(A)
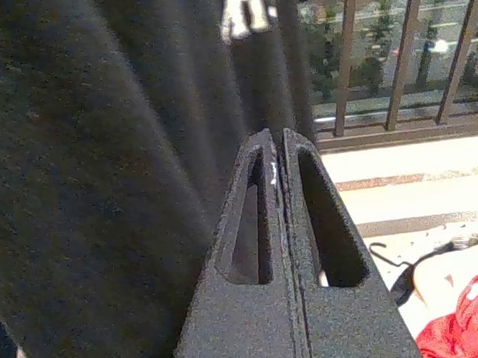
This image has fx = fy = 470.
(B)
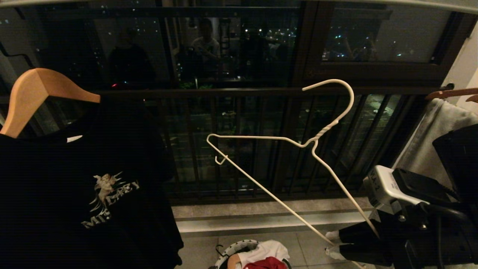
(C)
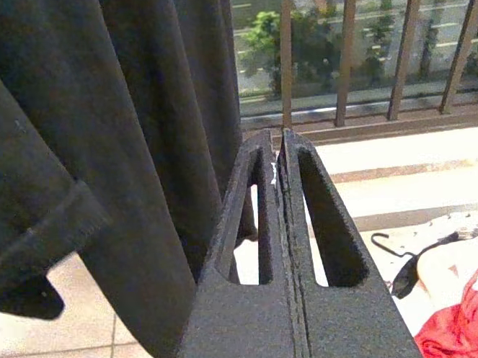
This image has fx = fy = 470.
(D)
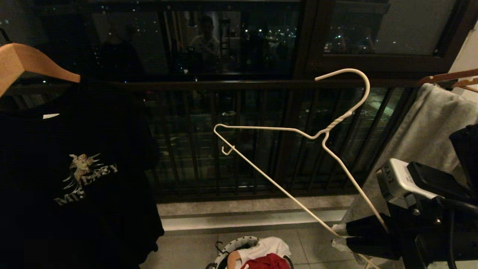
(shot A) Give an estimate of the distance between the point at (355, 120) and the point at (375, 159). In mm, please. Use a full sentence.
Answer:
The point at (375, 159) lies at a distance from the point at (355, 120) of about 108mm.
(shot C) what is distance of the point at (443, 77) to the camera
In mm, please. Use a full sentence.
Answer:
The z-distance from the camera to the point at (443, 77) is 1092mm.
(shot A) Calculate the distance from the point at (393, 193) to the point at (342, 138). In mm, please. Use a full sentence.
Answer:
As the crow flies, the point at (393, 193) to the point at (342, 138) is 208mm.
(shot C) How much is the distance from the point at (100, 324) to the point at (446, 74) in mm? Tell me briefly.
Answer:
Straight-line distance, the point at (100, 324) to the point at (446, 74): 1024mm.
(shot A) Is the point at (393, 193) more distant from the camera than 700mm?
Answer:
Yes
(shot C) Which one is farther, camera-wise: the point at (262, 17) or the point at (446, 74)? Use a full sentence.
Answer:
When the point at (262, 17) and the point at (446, 74) are compared by camera distance, the farther is the point at (446, 74).
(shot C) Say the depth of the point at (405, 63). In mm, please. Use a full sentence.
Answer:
The estimated depth of the point at (405, 63) from the camera is 1014mm.
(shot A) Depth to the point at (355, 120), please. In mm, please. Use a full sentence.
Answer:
The distance from the camera to the point at (355, 120) is 1157mm.
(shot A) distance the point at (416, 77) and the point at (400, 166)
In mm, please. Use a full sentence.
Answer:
From the point at (416, 77) to the point at (400, 166) it is 212mm.
